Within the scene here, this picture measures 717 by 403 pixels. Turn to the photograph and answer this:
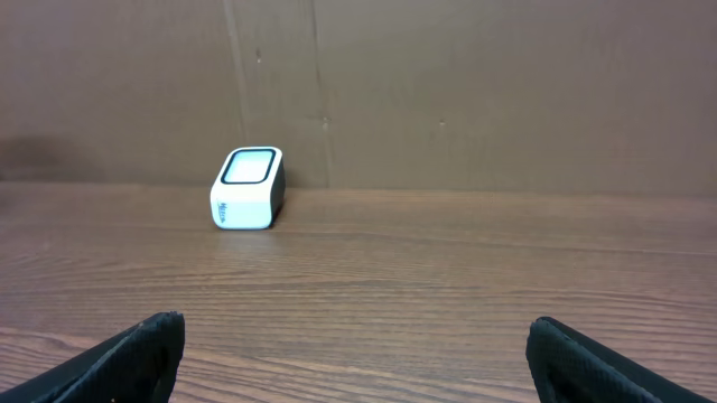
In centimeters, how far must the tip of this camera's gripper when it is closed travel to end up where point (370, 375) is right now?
22.9

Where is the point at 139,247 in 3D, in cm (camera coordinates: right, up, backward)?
(-29.7, -6.6, -49.8)

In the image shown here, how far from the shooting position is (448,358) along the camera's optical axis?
0.306 m

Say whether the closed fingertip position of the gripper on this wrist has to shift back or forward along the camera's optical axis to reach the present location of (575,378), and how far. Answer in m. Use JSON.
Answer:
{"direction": "back", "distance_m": 0.020}

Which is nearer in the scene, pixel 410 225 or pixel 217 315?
pixel 217 315

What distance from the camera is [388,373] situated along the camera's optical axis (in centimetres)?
29.7

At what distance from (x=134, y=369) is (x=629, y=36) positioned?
624mm

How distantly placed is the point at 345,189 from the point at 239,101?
237 millimetres

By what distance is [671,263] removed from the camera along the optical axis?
40.3 cm

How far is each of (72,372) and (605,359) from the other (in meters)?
0.097

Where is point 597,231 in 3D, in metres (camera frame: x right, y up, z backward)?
(0.317, -0.041, -0.471)

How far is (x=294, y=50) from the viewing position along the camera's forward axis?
56.8cm

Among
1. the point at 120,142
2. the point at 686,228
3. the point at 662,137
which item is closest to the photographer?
the point at 686,228

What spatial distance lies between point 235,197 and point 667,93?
610mm

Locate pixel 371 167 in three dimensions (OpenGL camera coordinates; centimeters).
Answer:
(2.7, 5.6, -62.1)

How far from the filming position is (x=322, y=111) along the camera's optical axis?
59.8 centimetres

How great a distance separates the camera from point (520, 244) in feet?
1.491

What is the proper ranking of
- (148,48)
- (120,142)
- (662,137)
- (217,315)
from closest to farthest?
1. (217,315)
2. (662,137)
3. (148,48)
4. (120,142)

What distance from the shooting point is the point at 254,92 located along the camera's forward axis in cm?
60.8

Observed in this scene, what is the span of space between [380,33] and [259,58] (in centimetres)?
19.9

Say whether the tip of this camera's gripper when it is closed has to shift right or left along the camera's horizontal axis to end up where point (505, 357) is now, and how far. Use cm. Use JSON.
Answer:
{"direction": "right", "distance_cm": 12.7}

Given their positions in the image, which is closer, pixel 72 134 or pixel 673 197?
pixel 673 197

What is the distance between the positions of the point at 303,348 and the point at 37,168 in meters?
0.806

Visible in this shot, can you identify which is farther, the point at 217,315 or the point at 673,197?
the point at 673,197

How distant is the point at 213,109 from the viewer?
635mm

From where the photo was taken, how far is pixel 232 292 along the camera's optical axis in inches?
15.80

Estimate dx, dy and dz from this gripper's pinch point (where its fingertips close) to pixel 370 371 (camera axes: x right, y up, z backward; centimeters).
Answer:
(1.3, -10.7, -20.5)
